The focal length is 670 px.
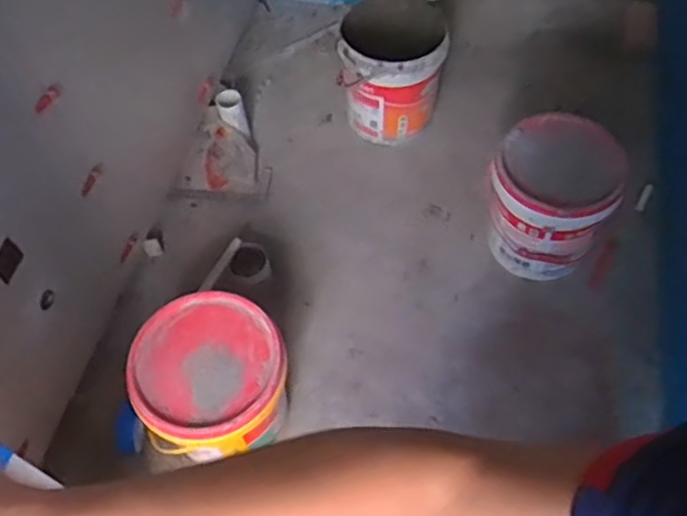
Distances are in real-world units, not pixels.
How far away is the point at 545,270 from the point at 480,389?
38.2 cm

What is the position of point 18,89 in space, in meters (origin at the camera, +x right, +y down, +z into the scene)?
(-0.645, -0.334, 1.348)

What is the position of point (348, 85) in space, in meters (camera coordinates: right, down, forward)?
(0.016, -0.513, 2.010)

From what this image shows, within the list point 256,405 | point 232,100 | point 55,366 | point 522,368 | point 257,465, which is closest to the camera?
point 257,465

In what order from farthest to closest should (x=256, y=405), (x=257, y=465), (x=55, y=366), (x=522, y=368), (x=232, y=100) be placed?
1. (x=232, y=100)
2. (x=522, y=368)
3. (x=55, y=366)
4. (x=256, y=405)
5. (x=257, y=465)

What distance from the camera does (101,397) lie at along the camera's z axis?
162.0cm

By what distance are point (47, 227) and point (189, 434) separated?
1.827 ft

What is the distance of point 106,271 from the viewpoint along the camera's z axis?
170.9cm

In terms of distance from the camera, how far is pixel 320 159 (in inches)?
83.94

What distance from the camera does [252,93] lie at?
224.0cm

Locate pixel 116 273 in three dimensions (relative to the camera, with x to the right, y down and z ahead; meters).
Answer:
(-0.587, 0.039, 1.757)

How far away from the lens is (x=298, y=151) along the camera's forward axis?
2.133 metres

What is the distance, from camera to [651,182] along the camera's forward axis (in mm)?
1849

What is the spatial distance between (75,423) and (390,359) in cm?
77.4

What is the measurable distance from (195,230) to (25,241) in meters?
0.596

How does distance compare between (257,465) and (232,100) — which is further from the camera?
(232,100)

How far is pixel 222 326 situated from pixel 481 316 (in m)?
0.833

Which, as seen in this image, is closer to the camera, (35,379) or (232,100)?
(35,379)

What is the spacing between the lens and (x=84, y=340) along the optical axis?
1613 mm

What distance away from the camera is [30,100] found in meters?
1.380

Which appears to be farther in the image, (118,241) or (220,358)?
(118,241)

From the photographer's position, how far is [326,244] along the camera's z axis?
1938 millimetres

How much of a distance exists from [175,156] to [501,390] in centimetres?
116.7
